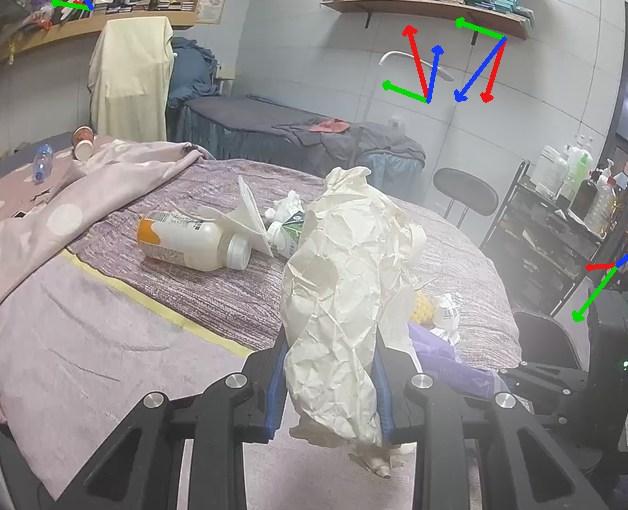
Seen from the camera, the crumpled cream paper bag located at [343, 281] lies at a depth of 0.094 m.
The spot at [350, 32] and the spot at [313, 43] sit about 0.352 m from each other.
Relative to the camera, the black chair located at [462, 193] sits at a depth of 1.023 m.
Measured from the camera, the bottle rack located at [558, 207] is 0.570 m away.
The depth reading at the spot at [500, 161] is 1.021 m.
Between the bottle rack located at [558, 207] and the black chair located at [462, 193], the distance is 0.476 m.
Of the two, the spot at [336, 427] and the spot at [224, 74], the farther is the spot at [224, 74].
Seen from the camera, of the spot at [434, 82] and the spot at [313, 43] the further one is the spot at [313, 43].
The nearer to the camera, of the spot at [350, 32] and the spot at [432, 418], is the spot at [432, 418].
